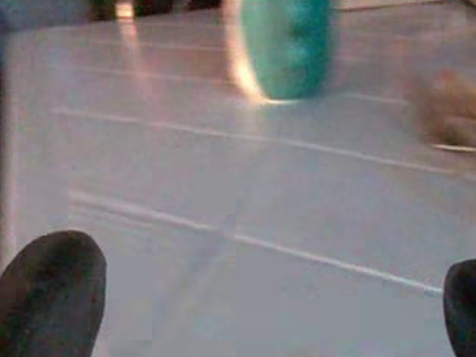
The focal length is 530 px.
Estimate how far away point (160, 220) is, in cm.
25.9
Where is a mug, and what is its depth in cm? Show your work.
Pixel: (277, 7)
Edge pixels: (226, 29), (331, 29)
Size in pixels = 331 - 226 = 105 px
Actual size ≈ 7.5 cm
Distance = focal length × actual size / size in pixels = 530 × 7.5 / 105 = 37.9 cm
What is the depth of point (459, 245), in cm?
23.1
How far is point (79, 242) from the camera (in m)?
0.095
